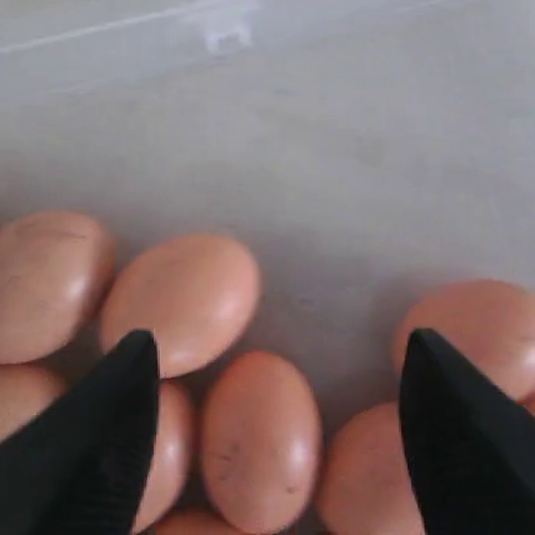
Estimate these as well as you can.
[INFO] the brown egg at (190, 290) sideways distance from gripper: Left 1.1 in.
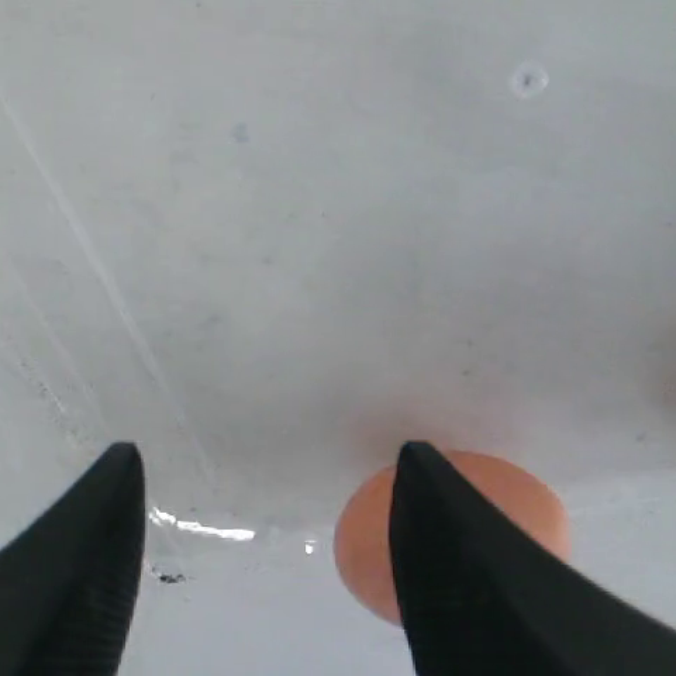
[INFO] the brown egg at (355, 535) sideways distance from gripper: Right 0.8 in.
